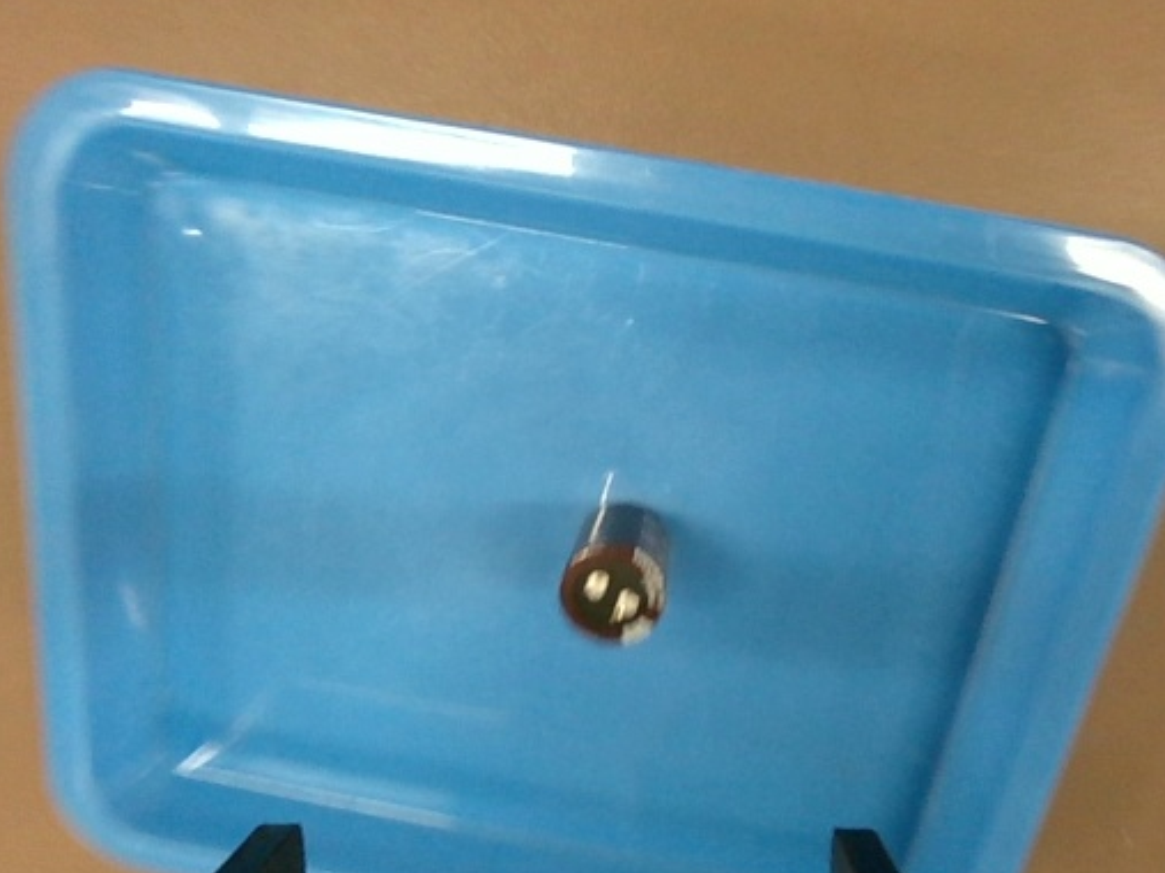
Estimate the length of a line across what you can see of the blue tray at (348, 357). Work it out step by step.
True size ≈ 33.3 cm
Edges: (27, 458), (1106, 640)
Apparent size = √((1106 − 27)² + (640 − 458)²) = 1094 px
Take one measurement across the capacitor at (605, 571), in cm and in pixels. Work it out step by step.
True size ≈ 2.7 cm
Edges: (566, 570), (665, 575)
Apparent size = √((665 − 566)² + (575 − 570)²) = 99 px
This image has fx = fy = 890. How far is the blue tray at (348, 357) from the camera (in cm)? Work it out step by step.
Depth = focal length × true size / apparent size = 890 × 33.3 / 1094 = 27.1 cm
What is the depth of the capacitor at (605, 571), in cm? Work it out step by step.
Depth = focal length × true size / apparent size = 890 × 2.7 / 99 = 24.3 cm
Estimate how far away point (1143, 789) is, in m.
0.31
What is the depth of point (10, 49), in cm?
25.8
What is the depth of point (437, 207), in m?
0.26
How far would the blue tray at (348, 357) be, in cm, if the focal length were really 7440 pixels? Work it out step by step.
Depth = focal length × true size / apparent size = 7440 × 33.3 / 1094 = 226.5 cm
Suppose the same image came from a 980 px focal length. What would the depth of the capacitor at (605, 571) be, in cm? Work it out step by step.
Depth = focal length × true size / apparent size = 980 × 2.7 / 99 = 26.7 cm
